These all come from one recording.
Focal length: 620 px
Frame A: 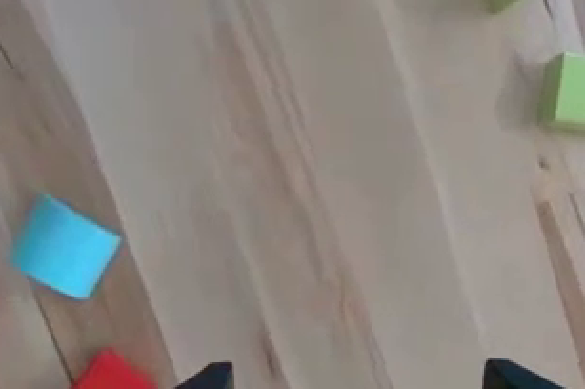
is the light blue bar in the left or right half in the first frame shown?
left
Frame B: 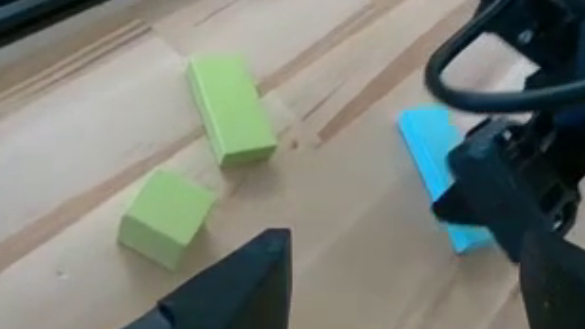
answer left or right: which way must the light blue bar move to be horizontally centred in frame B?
left
